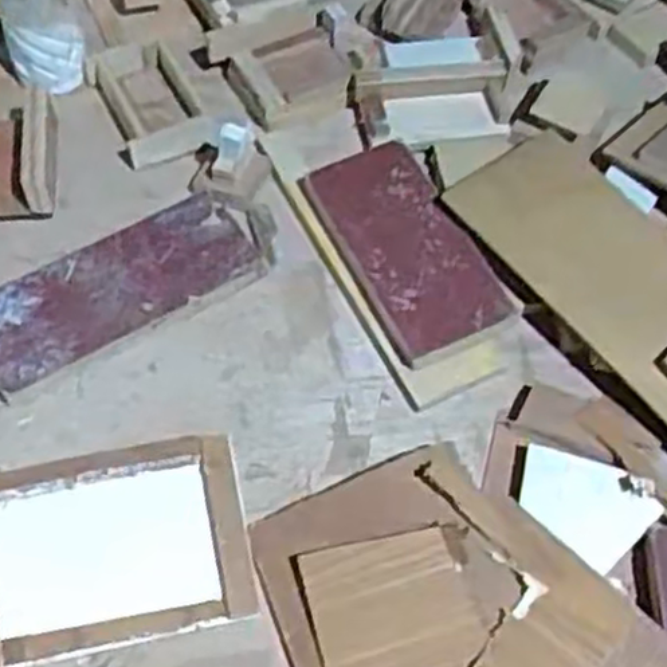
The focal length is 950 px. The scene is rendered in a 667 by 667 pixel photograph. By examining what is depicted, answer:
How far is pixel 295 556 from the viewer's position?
0.630 meters

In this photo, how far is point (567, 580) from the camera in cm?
61.1

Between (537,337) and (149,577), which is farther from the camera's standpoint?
(537,337)

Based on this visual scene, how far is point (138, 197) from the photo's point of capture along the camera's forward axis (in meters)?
0.816

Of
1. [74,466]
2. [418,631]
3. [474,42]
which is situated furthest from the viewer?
[474,42]

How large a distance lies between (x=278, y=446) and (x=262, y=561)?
92mm

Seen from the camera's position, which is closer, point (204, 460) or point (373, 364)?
point (204, 460)

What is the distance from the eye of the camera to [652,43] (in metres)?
0.891

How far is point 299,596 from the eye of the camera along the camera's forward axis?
62.0 cm

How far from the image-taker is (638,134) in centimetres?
83.3

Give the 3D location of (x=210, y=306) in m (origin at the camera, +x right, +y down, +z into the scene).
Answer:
(-0.096, -0.021, 0.735)

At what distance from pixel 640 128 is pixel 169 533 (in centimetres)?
53.1

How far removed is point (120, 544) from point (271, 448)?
127 mm

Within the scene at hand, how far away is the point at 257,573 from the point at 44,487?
0.531ft

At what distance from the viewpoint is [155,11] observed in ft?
3.036

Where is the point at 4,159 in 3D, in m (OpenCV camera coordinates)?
(-0.270, -0.143, 0.780)

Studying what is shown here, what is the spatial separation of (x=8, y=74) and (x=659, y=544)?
687 millimetres

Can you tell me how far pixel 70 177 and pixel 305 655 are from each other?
0.461 m

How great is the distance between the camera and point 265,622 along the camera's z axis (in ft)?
2.023

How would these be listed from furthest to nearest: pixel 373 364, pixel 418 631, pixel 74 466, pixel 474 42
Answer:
pixel 474 42 > pixel 373 364 > pixel 74 466 > pixel 418 631

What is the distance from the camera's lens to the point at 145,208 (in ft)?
2.650

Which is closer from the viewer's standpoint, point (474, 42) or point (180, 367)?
point (180, 367)

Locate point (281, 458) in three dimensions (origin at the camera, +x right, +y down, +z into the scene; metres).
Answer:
(-0.038, 0.091, 0.686)
